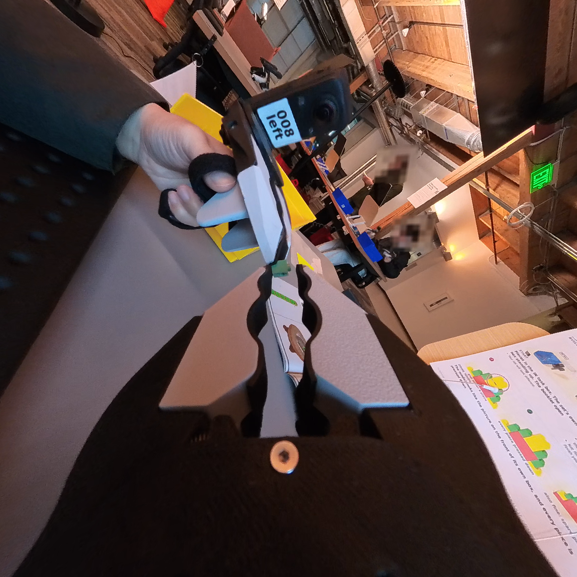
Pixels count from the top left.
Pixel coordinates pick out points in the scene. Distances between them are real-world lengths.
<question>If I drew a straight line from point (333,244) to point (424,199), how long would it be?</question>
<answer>Approximately 1521 mm</answer>
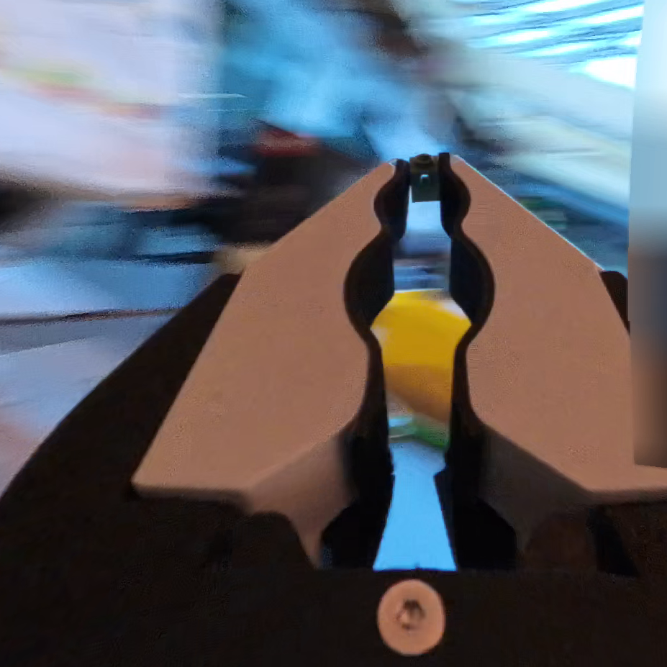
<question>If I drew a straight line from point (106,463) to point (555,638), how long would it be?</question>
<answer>Approximately 52 mm</answer>
